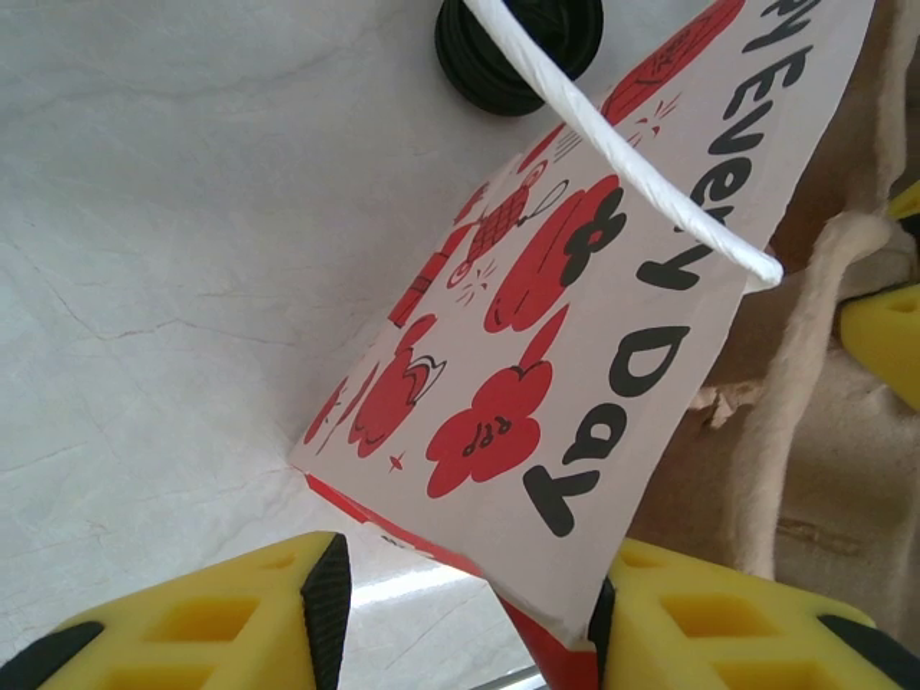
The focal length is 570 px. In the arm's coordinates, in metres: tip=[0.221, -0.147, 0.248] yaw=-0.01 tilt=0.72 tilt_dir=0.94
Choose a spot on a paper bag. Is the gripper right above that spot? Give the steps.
Paper bag: at (499, 427)
Where the gripper would land: (254, 459)
Error right in the image ≈ 0.021 m
Error up in the image ≈ 0.020 m
Image right, in the arm's axes = (cos(yaw), sin(yaw)) = (cos(-0.01), sin(-0.01)) = (1.000, -0.010)
Image up, in the arm's axes = (-sin(yaw), cos(yaw)) = (0.010, 1.000)
Move = error right × image right + error up × image up = 0.021 × (1.000, -0.010) + 0.020 × (0.010, 1.000) = (0.021, 0.020) m
New position = tip + move = (0.221, -0.147) + (0.021, 0.020) = (0.242, -0.127) m
Distance to move = √(0.021² + 0.020²) = 0.029 m
Lined up (within 0.02 m)? 0.029 ≥ 0.02, so no
